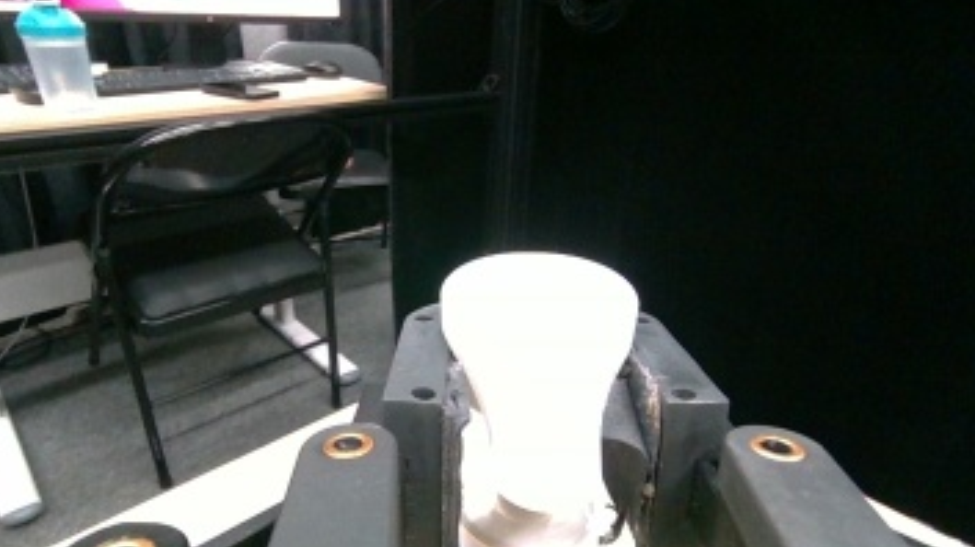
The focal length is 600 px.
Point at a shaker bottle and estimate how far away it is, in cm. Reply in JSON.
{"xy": [51, 26], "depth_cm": 90.6}
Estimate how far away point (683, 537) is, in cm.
8.6
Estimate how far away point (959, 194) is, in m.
0.92
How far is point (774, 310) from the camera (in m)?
1.19
